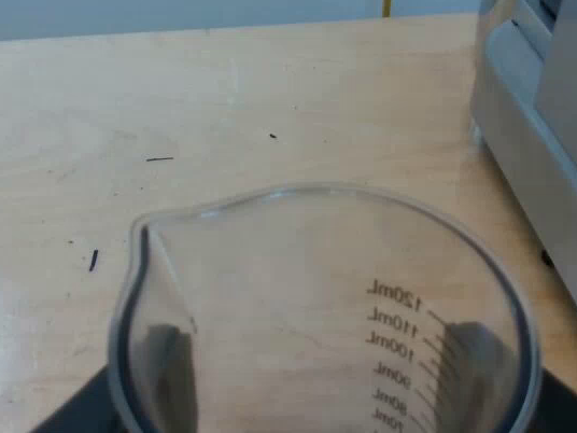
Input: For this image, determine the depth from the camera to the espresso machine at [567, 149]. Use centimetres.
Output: 21.1 centimetres.
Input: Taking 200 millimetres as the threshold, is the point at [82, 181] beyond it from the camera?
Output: Yep.
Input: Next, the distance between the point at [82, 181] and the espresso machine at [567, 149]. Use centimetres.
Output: 20.2 centimetres.
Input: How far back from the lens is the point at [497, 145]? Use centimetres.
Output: 26.5 centimetres.
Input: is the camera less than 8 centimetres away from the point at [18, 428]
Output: Nope.
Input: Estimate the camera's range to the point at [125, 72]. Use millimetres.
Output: 376 millimetres.
